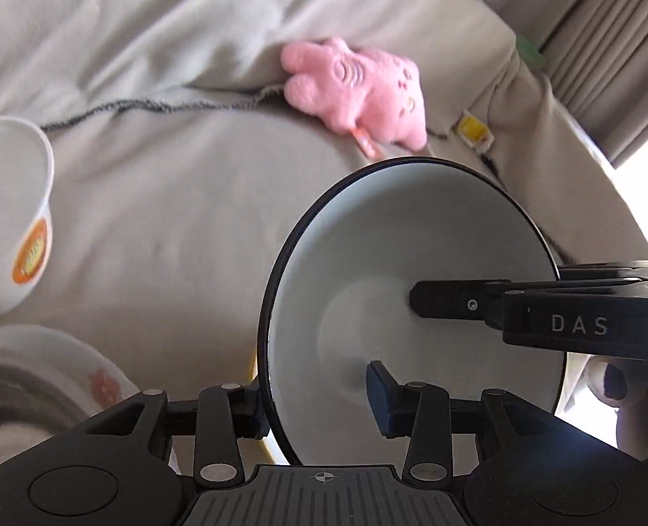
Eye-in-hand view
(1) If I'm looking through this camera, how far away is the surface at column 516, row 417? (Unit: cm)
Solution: 7.6
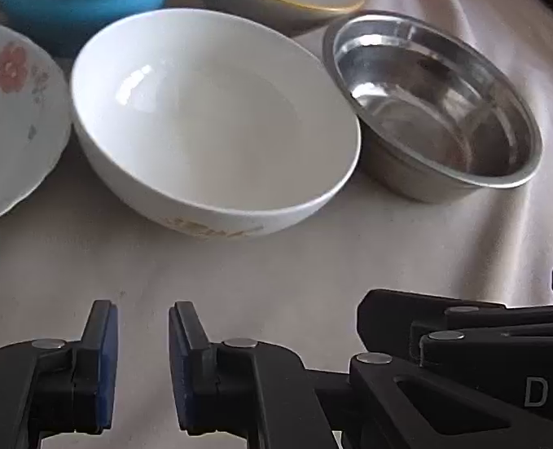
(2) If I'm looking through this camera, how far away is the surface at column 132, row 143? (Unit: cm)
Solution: 32.9
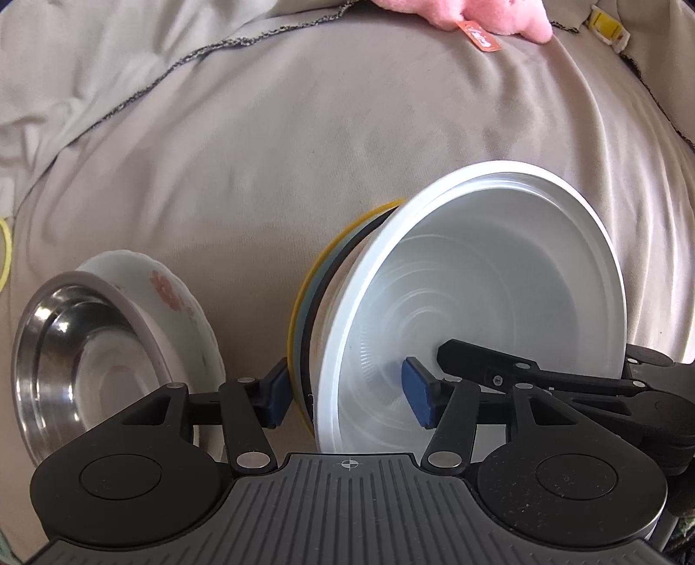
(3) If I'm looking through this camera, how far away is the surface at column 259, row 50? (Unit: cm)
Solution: 26.5
